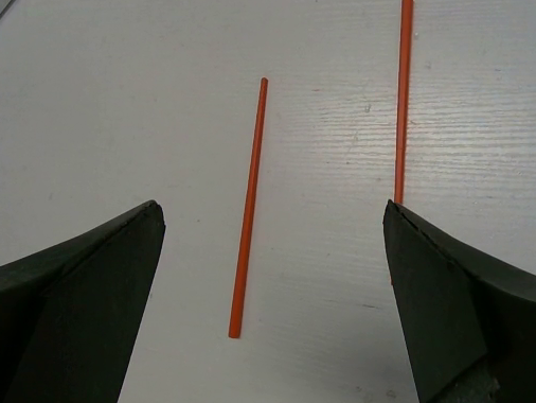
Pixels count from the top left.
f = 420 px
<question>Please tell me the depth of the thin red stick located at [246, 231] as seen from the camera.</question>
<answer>The depth is 29.8 centimetres.</answer>
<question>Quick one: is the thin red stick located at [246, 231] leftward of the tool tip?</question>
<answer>Yes</answer>
